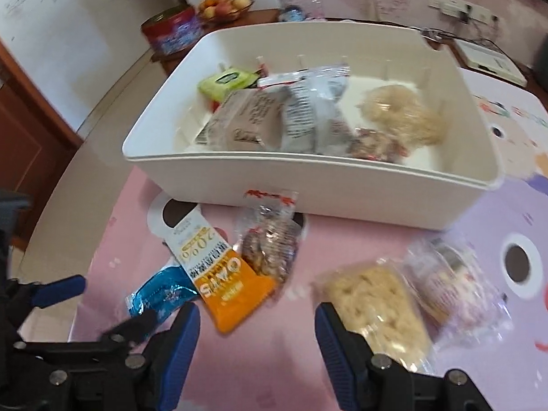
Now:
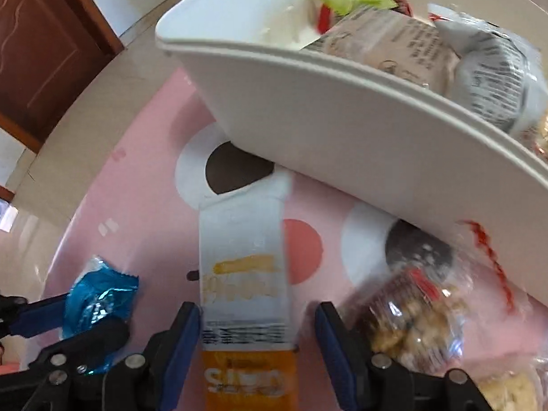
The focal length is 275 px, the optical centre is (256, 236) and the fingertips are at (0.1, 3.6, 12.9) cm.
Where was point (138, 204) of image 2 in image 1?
[130, 244]
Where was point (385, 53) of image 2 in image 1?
[236, 124]
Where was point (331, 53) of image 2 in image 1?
[209, 136]
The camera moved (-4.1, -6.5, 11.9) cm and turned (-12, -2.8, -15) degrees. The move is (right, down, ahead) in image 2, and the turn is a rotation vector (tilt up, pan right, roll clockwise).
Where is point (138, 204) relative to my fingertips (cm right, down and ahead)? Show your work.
Match in image 1: (130, 244)
Lens distortion: small
Without the rotation = (130, 244) rotated by (12, 2.8, 15) degrees = (152, 155)
Parallax in y = 155 - 204 = -49 px
Pixels from centre = 155 - 236 = -81 px
Depth = (focal length * move down - pixels from centre * move ahead) / parallax = (275 * (-6.5) - (-81) * 11.9) / (-49) = (-1787.5 - (-963.9)) / (-49) = -823.6 / (-49) = 16.8 cm
Right of the camera ~ -7.9 cm
Down from the camera ~ -2.2 cm
Offset = (right, down, depth) - fingertips = (-7.9, -2.2, 16.8) - (0.1, 3.6, 12.9) = (-8.0, -5.8, 3.9) cm
Between the fingers? no
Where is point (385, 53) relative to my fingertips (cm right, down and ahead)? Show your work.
Match in image 1: (236, 124)
Lens distortion: too large to triangulate
Depth by eye ~ 11.0 cm
Right of the camera ~ 6.8 cm
Down from the camera ~ -9.7 cm
Offset = (right, down, depth) - fingertips = (6.8, -9.7, 11.0) - (0.1, 3.6, 12.9) = (6.7, -13.3, -1.9) cm
Between the fingers? no
